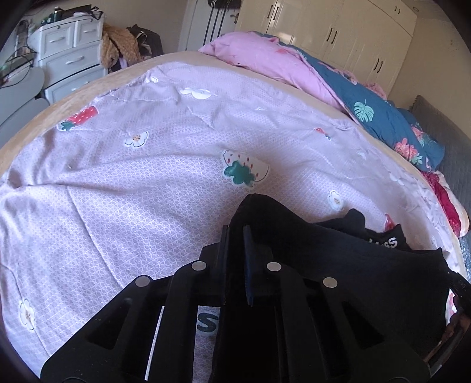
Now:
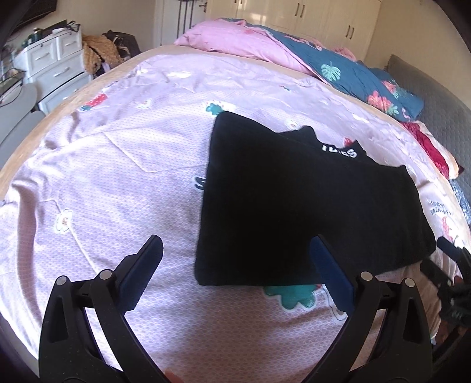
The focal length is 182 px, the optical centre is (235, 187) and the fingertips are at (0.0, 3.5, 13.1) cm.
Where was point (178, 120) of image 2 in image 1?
[179, 188]
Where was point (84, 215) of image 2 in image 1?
[47, 323]
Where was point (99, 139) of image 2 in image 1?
[61, 198]
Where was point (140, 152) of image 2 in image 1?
[114, 245]
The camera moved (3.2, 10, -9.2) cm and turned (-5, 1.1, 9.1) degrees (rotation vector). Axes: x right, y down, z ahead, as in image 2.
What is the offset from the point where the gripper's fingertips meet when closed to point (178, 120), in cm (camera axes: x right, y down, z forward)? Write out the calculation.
Same point in image 1: (179, 188)
Lens distortion: too large to triangulate
Estimated depth: about 26.3 cm
Right of the camera: about -9.0 cm
Down from the camera: about -10.5 cm
From the fingertips = (right, down, depth) - fingertips = (-9.0, -10.5, 26.3) - (0.0, 3.5, 13.1) = (-9.0, -14.0, 13.2) cm
Between the fingers? no
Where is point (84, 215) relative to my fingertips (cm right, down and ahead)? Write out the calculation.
Same point in image 1: (47, 323)
Lens distortion: too large to triangulate
Estimated depth: about 14.8 cm
Right of the camera: about -16.8 cm
Down from the camera: about 3.1 cm
From the fingertips = (right, down, depth) - fingertips = (-16.8, 3.1, 14.8) - (0.0, 3.5, 13.1) = (-16.8, -0.4, 1.7) cm
Between the fingers? no
